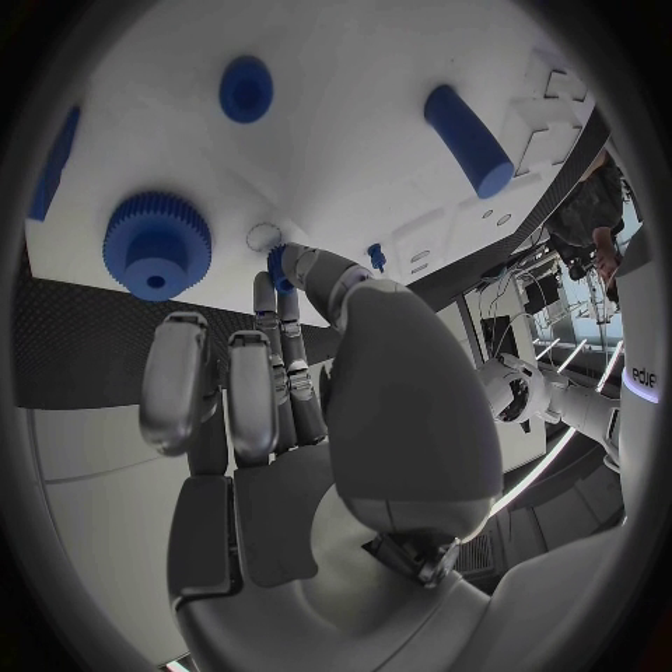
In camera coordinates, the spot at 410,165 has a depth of nine centimetres.
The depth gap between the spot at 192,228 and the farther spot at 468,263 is twenty-seven centimetres.
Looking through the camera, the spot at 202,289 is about thirteen centimetres away.
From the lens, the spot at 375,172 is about nine centimetres away.
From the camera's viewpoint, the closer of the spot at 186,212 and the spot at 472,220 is the spot at 186,212.
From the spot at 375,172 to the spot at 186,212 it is ten centimetres.
